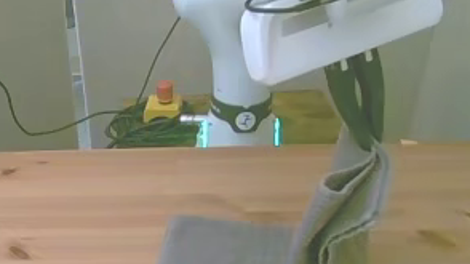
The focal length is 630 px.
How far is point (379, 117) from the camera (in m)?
0.632
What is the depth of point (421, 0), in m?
0.607
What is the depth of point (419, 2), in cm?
60.7
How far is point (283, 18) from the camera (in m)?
0.578
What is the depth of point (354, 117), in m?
0.628
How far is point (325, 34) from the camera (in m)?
0.589
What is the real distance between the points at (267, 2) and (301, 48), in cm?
5.6
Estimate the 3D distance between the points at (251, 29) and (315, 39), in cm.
6.2
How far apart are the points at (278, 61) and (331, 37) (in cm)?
5.7
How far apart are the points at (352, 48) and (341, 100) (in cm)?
5.4
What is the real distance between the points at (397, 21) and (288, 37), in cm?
11.4
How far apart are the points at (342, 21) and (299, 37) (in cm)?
4.6
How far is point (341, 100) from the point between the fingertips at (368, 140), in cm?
5.3
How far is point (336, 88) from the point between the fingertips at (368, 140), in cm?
6.6
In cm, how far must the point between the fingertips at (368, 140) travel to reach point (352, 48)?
10.0
